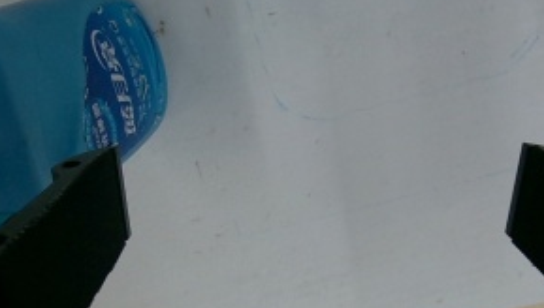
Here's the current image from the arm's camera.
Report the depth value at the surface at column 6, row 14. Estimated at 136mm.
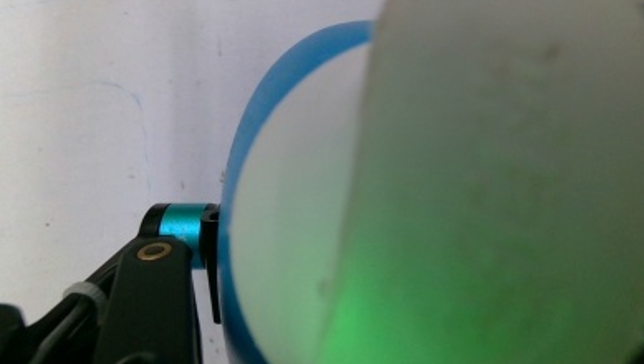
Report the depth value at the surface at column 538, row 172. Estimated at 73mm.
